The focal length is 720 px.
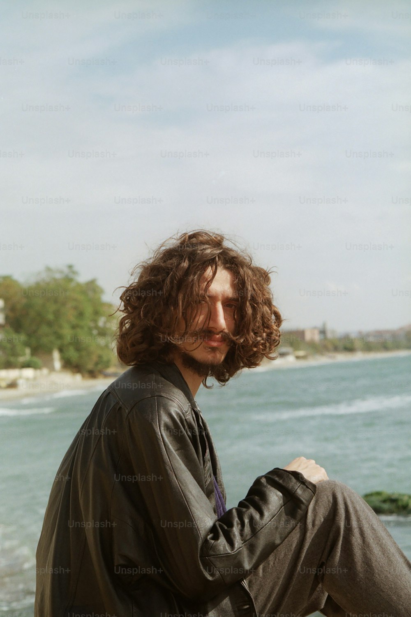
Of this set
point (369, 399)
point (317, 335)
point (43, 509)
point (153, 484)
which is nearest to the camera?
point (153, 484)

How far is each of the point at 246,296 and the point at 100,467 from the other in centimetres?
76

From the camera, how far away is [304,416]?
143 ft

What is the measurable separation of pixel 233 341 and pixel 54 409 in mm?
46466

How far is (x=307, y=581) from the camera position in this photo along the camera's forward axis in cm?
196

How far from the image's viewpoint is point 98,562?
5.96 ft

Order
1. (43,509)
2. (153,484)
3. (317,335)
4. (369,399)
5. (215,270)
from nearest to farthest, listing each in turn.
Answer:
(153,484) → (215,270) → (43,509) → (369,399) → (317,335)

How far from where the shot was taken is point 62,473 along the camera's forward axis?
2053mm

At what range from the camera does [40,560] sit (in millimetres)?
2045

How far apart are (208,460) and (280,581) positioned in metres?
0.38

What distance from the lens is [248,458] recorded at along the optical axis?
28.6 m

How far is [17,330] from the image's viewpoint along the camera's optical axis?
61719mm

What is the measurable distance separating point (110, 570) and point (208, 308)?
33.2 inches

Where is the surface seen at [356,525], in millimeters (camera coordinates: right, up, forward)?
(406, -582, 1915)

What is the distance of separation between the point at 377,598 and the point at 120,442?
785 millimetres

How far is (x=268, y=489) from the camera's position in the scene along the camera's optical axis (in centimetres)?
194

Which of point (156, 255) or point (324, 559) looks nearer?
point (324, 559)

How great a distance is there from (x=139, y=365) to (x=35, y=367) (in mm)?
60233

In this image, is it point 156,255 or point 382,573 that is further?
point 156,255

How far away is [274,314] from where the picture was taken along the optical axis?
2.57 meters

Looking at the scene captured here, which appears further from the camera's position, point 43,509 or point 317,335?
point 317,335

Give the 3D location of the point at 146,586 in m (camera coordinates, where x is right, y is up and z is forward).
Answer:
(-0.15, -0.71, 1.82)

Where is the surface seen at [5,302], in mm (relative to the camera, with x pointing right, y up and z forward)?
(-17019, 508, 61000)
